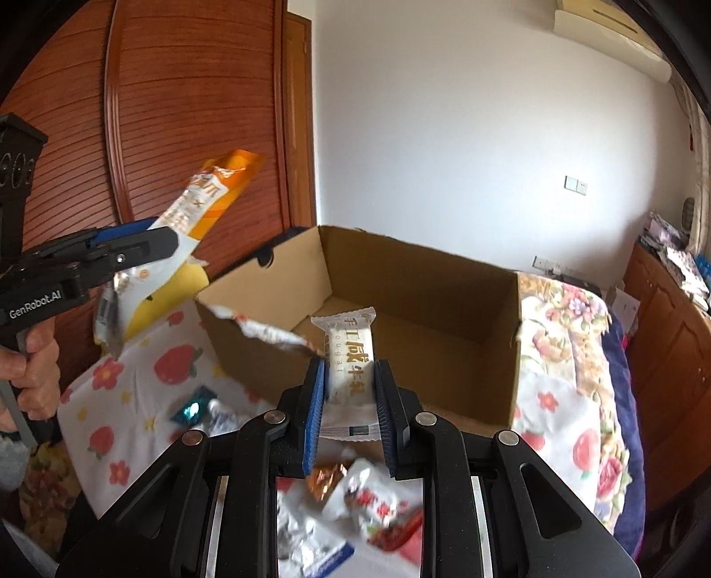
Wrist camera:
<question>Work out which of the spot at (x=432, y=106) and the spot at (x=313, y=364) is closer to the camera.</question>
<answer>the spot at (x=313, y=364)</answer>
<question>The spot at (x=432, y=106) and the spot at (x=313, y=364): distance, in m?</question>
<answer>1.885 meters</answer>
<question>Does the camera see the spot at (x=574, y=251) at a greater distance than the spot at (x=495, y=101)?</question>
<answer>yes</answer>
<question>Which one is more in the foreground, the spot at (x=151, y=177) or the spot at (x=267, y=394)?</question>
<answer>the spot at (x=267, y=394)</answer>
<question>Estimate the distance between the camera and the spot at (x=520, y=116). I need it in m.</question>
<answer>1.157 meters</answer>
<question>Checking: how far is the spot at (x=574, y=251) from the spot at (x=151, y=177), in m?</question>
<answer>2.236 meters</answer>
